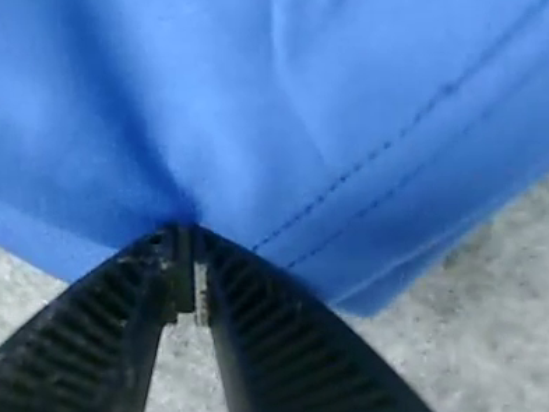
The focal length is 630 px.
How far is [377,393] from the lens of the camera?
0.299 ft

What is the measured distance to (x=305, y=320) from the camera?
0.104 meters

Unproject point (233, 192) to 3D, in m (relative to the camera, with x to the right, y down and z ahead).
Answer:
(-0.008, -0.003, 0.120)

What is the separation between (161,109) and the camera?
114 mm

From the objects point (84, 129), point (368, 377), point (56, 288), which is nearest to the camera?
point (368, 377)

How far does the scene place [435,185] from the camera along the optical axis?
117mm

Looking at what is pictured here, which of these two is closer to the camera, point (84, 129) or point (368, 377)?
point (368, 377)

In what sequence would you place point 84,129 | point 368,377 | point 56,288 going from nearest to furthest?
point 368,377 < point 84,129 < point 56,288

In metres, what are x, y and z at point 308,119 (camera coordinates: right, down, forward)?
(0.006, -0.015, 0.113)

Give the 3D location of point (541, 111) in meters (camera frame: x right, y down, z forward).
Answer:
(0.045, -0.016, 0.111)

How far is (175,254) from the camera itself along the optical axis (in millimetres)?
119

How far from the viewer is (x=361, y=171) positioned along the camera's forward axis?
11.6 cm

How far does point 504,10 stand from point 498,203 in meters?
0.036

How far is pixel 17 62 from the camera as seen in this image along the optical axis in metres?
0.109

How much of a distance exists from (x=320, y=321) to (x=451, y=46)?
0.161 feet

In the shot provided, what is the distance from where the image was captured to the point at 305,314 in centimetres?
10.5

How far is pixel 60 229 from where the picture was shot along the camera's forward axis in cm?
12.4

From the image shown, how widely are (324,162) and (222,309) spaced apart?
0.106 ft

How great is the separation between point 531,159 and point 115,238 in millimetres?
79

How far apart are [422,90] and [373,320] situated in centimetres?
5.4

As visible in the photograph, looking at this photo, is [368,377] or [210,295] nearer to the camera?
[368,377]
